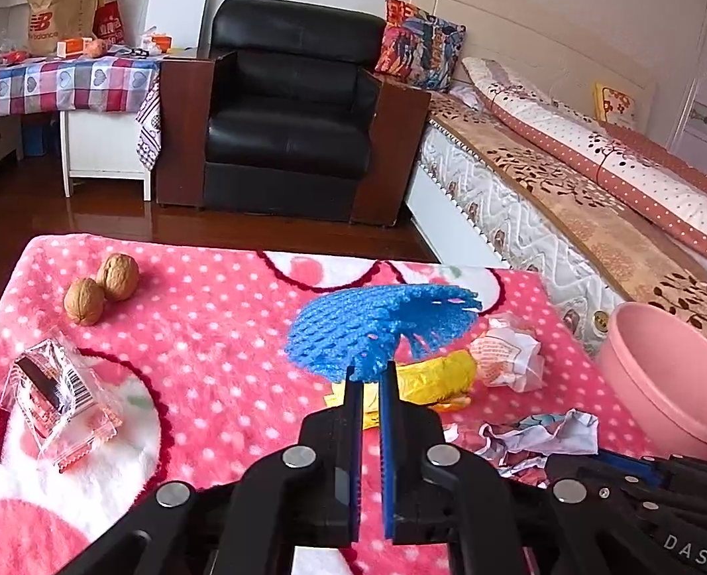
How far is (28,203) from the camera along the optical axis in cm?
118.3

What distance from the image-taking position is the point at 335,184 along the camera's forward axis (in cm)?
137.9

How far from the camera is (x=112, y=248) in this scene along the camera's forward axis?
12.18 inches

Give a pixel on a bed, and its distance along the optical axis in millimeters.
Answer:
(632,192), 780 millimeters

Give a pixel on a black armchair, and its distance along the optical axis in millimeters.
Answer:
[296, 105], 1436 millimeters

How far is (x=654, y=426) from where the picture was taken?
268 millimetres

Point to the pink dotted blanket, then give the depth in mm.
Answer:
(209,312), 297 mm

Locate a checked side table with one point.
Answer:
(28, 90)

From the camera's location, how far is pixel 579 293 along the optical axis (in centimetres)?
67.5

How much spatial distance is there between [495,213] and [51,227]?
1396 millimetres

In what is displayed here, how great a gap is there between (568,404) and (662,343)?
24.3 centimetres

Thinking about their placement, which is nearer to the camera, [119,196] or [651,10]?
[119,196]

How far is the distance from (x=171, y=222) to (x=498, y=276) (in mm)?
1185

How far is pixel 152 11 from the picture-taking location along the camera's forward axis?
4.463 ft

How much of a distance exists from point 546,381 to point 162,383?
11.77 inches

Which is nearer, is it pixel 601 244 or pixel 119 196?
pixel 601 244

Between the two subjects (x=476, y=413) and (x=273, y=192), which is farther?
(x=273, y=192)

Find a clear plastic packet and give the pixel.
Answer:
(59, 404)

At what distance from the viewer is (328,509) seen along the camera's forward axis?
0.225 ft

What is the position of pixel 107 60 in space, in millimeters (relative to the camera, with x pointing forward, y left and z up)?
(1022, 832, 743)

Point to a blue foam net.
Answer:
(368, 327)

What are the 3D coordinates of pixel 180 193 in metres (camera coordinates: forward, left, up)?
(1.320, 0.611, 0.323)

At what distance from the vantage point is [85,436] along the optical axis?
0.175m
